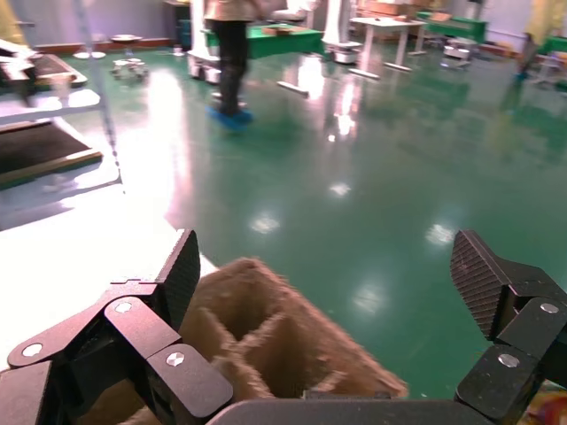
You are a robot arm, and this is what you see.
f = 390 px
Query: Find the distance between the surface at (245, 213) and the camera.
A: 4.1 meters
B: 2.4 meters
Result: B
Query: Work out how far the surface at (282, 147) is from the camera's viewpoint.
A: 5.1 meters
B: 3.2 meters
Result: B
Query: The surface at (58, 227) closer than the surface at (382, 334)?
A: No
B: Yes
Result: B
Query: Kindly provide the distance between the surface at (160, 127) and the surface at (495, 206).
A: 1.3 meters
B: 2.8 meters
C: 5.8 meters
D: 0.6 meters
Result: B
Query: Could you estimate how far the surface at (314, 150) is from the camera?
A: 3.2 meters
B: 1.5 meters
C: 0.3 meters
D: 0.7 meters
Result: A
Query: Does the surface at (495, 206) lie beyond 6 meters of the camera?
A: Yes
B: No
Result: B
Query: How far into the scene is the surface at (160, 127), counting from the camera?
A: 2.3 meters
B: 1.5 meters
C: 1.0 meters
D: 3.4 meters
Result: D
